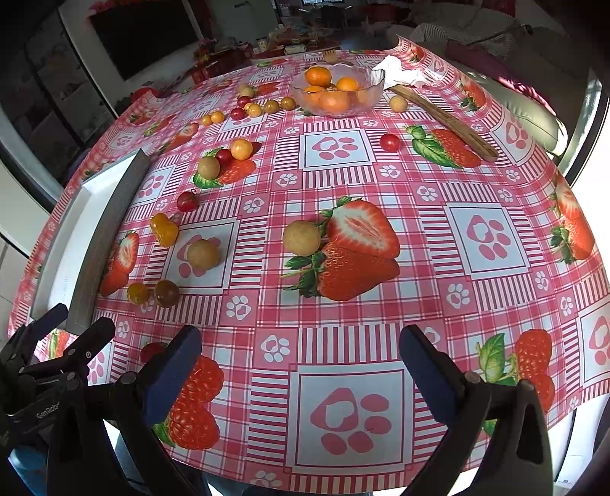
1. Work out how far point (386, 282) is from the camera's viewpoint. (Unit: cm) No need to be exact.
15cm
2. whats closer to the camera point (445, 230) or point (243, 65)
point (445, 230)
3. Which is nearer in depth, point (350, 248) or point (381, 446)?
point (381, 446)
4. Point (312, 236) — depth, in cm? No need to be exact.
16cm
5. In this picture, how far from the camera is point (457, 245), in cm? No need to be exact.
15cm
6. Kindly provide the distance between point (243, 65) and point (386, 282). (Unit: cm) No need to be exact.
390cm
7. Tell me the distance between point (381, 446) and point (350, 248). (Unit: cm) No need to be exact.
13cm
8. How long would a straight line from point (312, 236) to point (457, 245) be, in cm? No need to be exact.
11cm
